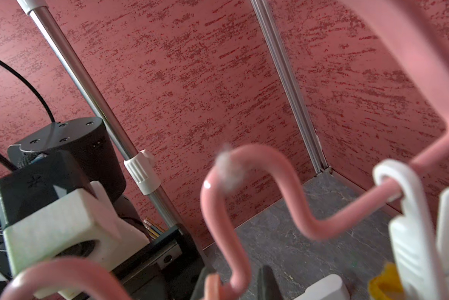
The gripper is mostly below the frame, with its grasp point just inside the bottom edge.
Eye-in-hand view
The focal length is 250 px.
Is 0.7 metres more than the distance from the fingertips to the white end clip at <141, 164>?
a. No b. Yes

b.

